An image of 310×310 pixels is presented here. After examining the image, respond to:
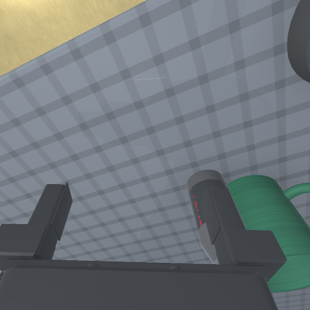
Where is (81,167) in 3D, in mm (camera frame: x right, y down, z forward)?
(-81, 14, 230)

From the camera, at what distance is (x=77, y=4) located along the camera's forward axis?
88.8 cm

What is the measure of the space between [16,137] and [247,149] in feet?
0.758

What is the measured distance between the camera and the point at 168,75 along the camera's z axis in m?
0.178

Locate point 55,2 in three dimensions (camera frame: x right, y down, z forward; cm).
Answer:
(-42.0, -64.2, 87.5)

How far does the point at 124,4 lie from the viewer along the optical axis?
0.903 meters

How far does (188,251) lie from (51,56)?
31.8 cm

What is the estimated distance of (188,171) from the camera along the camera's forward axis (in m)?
0.242

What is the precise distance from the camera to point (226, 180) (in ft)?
0.830

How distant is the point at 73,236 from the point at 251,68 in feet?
0.978

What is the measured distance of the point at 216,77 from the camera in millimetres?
182

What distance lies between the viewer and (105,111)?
0.193 meters

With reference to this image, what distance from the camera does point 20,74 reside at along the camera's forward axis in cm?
16.8

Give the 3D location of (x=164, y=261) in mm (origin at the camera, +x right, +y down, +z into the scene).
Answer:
(14, 176, 358)

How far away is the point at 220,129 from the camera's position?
0.212 m
